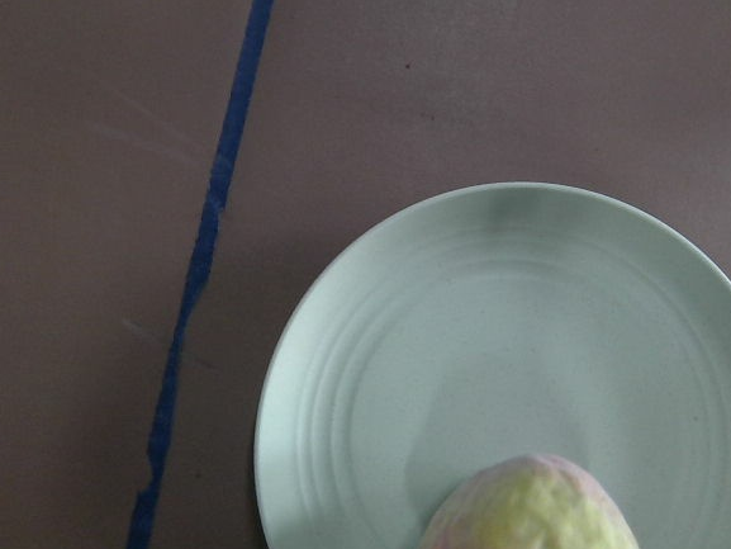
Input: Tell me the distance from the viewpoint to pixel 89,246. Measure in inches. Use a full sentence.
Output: In this image, the depth of pixel 89,246 is roughly 10.9 inches.
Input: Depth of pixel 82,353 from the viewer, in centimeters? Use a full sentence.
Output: Pixel 82,353 sits 27.4 centimeters from the camera.
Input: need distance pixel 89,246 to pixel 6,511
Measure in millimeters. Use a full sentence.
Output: The actual distance between pixel 89,246 and pixel 6,511 is close to 126 millimeters.
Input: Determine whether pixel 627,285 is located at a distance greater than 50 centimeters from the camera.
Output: no
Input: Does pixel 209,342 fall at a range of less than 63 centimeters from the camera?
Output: yes
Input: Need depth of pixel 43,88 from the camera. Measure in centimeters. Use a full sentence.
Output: Relative to the camera, pixel 43,88 sits at a depth of 28.1 centimeters.
